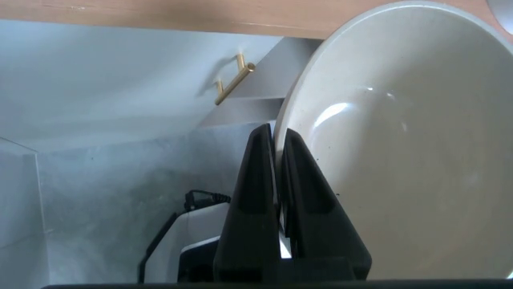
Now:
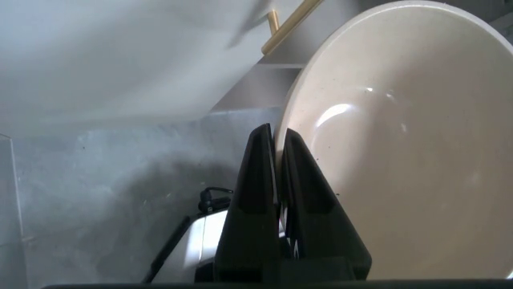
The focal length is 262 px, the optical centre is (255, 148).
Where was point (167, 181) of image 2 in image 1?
[161, 185]
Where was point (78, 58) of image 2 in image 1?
[99, 111]
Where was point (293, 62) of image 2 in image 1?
[254, 95]
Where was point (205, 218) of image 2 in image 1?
[188, 213]
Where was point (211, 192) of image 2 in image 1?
[194, 193]
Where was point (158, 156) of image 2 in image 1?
[153, 164]
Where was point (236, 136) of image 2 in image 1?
[219, 147]
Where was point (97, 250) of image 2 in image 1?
[103, 241]
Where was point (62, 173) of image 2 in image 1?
[75, 179]
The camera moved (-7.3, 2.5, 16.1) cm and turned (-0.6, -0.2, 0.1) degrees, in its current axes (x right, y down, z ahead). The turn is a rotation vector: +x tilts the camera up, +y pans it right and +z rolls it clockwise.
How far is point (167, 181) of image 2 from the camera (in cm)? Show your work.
Same point in image 1: (161, 185)
Lens distortion: small
Without the rotation = (161, 185) rotated by (0.6, 0.2, -0.1) degrees = (162, 182)
Parallax in x = 162 - 167 = -5 px, too small to triangulate
Depth by eye ≈ 75.1 cm
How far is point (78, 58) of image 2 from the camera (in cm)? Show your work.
Same point in image 1: (99, 111)
Lens distortion: small
Without the rotation = (99, 111) rotated by (0.6, 0.2, -0.1) degrees = (100, 109)
Parallax in y = 109 - 58 = 51 px
Pixels from centre = 109 - 148 = -39 px
Depth = (focal length · move down - pixels from centre · move ahead) / parallax = (262 · 2.5 - (-39) · 16.1) / 51 = (655 - (-627.9)) / 51 = 1282.9 / 51 = 25.2 cm
